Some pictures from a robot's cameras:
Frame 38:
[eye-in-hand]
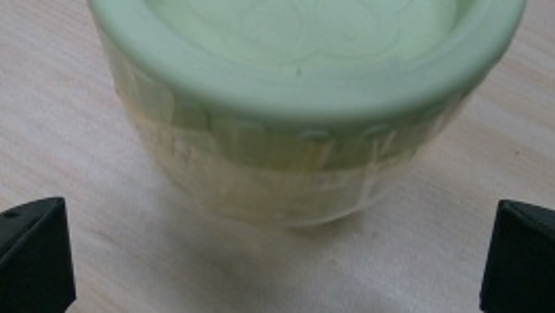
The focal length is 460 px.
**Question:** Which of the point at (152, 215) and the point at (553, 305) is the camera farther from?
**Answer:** point at (152, 215)

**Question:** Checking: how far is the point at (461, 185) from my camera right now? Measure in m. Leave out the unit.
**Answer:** 0.150

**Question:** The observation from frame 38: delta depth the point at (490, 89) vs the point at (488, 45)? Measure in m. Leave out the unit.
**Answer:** 0.093

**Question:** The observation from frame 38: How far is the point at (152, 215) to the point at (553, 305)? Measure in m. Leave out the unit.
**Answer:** 0.101

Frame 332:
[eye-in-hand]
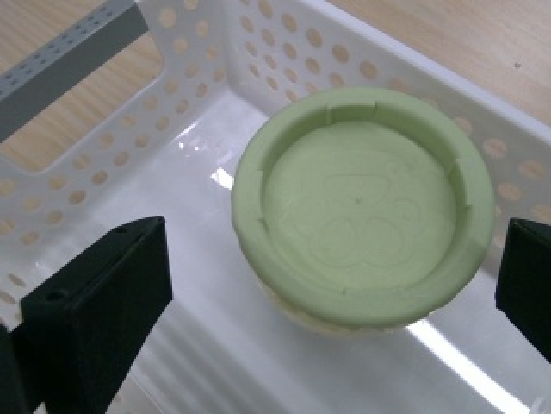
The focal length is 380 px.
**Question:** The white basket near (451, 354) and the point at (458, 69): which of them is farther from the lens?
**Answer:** point at (458, 69)

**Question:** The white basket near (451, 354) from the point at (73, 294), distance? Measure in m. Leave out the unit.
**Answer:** 0.154

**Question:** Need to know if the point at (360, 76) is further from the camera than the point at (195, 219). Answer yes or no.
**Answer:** no

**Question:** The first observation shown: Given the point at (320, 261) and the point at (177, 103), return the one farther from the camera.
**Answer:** point at (320, 261)

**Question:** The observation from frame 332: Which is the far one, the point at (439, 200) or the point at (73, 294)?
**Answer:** point at (439, 200)

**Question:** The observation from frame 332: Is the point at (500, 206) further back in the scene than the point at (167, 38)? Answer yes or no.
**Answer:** no

